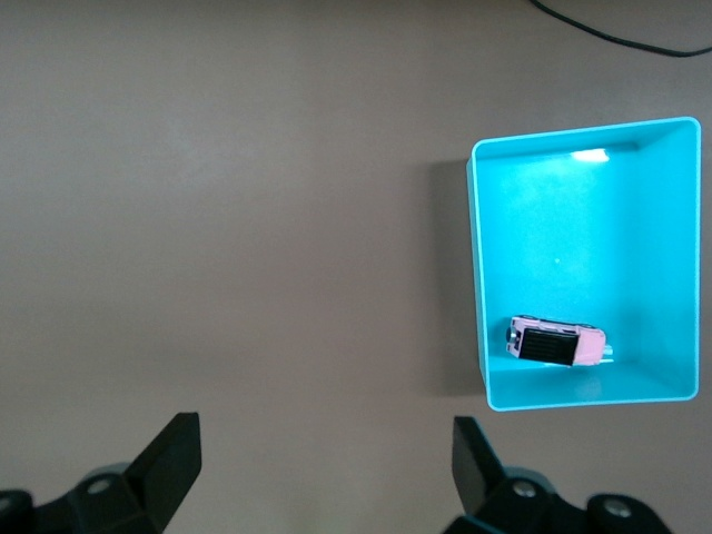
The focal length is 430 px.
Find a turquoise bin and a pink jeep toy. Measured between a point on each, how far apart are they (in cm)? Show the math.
Turquoise bin: at (584, 216), depth ≈ 57.0 cm
Pink jeep toy: at (540, 339), depth ≈ 54.7 cm
Difference in the image plane ≈ 17.5 cm
Depth difference = 57.0 − 54.7 = 2.3 cm
Total distance = √(difference in the image plane² + depth difference²) = √(17.5² + 2.3²) = 17.7 cm
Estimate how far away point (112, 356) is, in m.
0.662
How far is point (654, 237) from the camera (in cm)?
53.5
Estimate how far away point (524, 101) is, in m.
0.558
